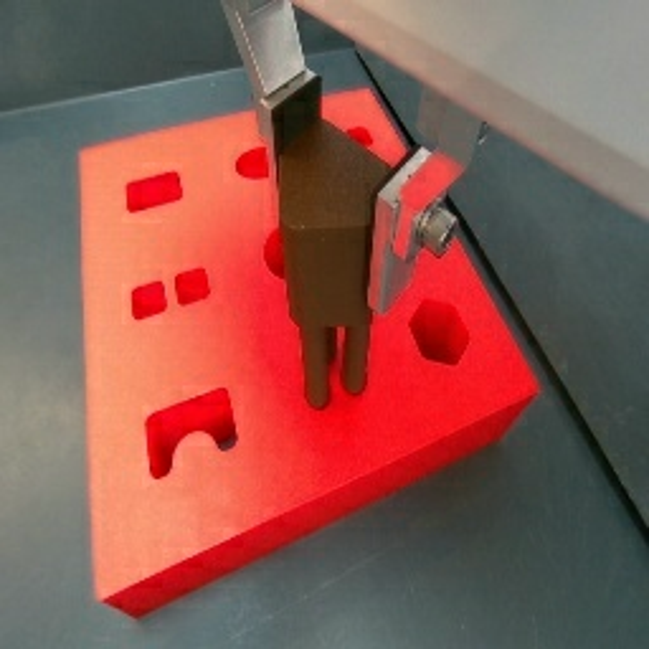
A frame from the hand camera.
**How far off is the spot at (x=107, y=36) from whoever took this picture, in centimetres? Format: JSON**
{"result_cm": 36.3}

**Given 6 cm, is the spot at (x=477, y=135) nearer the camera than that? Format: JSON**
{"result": false}

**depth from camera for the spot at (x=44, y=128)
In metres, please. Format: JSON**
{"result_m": 0.359}

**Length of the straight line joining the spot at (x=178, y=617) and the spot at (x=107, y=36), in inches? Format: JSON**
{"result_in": 14.7}

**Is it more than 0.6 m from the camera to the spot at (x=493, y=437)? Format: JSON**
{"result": false}

